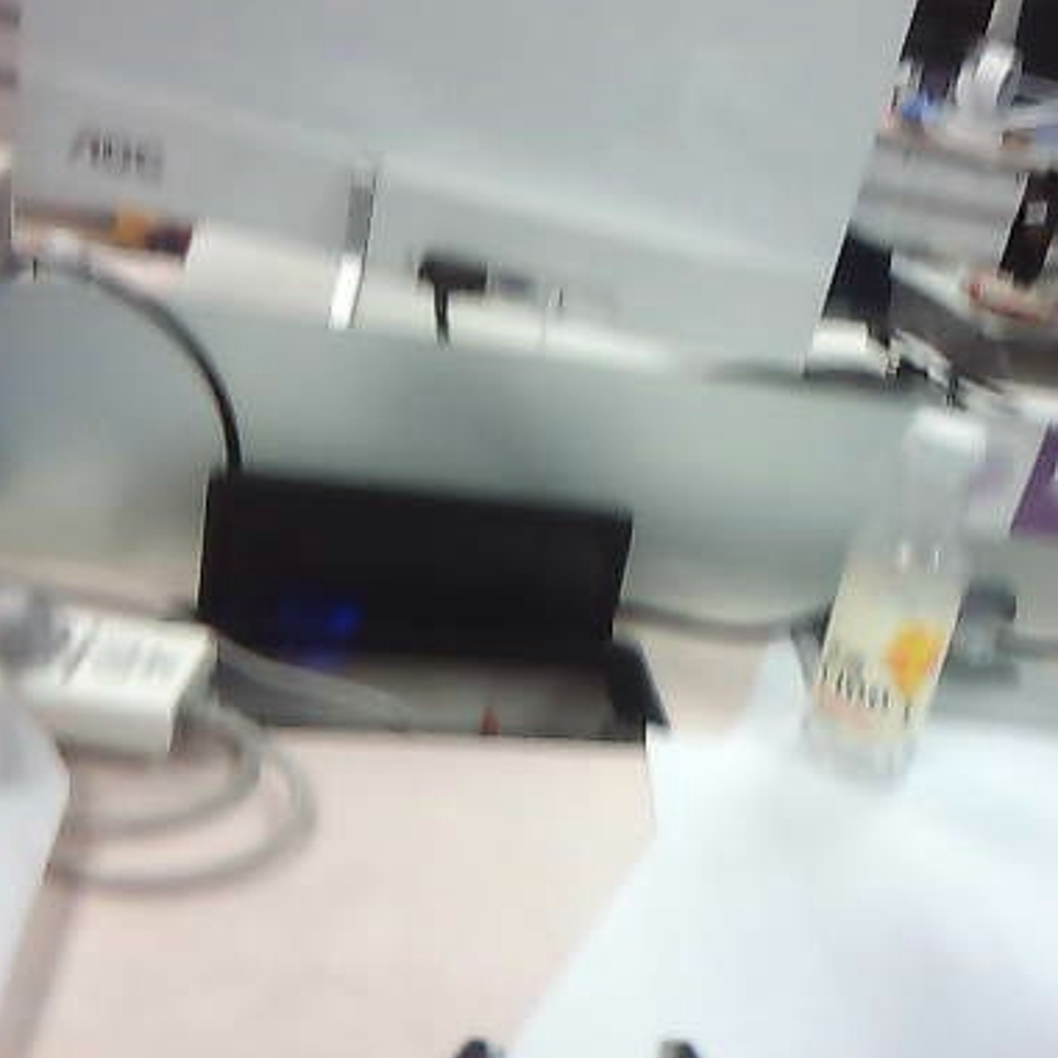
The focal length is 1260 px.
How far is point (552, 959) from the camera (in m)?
0.52
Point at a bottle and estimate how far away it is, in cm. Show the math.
Position in the image: (892, 619)
Opposite edges: (847, 768), (955, 416)
Apparent size = √((955 - 847)² + (768 - 416)²) = 368 px
Physical size ≈ 19.8 cm
Distance = focal length · physical size / apparent size = 1260 · 19.8 / 368 = 67.8 cm
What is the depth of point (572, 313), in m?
0.85
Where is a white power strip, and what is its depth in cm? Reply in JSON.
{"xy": [112, 689], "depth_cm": 54.8}
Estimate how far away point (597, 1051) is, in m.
0.48
